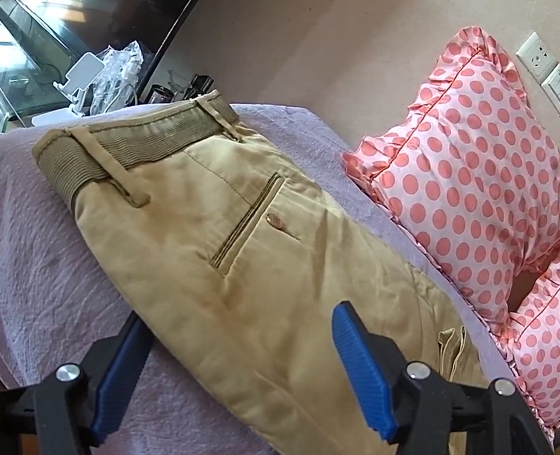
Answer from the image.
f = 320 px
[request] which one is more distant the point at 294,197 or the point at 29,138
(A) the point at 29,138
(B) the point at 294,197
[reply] (B) the point at 294,197
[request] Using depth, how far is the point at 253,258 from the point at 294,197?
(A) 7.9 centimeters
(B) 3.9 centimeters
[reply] (A) 7.9 centimeters
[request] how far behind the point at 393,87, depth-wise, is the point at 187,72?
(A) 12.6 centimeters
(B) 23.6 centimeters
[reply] (A) 12.6 centimeters
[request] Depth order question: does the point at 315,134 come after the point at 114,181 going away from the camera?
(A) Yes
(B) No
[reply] (A) Yes
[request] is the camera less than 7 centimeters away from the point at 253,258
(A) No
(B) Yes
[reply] (A) No
